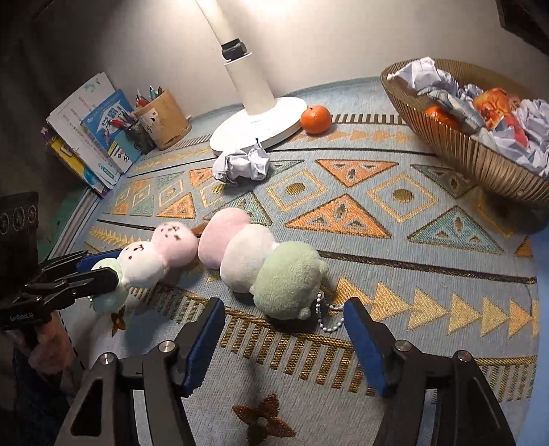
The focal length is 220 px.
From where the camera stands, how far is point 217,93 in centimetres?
40.1

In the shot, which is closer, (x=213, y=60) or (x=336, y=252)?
(x=336, y=252)

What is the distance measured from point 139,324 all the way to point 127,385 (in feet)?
0.52

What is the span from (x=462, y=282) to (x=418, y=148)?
0.15 meters

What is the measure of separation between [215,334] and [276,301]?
4.4 cm

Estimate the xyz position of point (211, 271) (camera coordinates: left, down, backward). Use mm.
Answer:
(56, 42, -188)

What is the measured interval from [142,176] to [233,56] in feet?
1.01

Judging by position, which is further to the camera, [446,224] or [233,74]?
[233,74]

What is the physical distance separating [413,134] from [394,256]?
0.538 feet

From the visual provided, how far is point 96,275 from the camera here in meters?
0.12

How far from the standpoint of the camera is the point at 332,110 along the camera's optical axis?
0.950ft

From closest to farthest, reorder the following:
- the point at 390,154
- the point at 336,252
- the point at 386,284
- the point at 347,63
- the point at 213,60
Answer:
the point at 386,284 < the point at 336,252 < the point at 390,154 < the point at 347,63 < the point at 213,60

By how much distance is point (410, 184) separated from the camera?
16.8cm

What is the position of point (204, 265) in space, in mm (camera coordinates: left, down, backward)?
(64, 38, -195)

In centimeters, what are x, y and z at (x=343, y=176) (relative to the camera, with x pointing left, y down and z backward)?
(-6.5, -4.4, -20.1)

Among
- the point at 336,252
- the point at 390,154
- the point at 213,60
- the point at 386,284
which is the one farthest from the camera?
the point at 213,60

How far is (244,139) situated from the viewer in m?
0.28

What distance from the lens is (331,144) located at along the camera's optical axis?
239 millimetres

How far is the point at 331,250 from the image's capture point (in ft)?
0.52

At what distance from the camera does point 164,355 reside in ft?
0.20

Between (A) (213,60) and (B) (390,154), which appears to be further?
(A) (213,60)

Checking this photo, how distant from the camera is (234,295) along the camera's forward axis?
6.48 inches

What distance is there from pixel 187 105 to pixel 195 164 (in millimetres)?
233
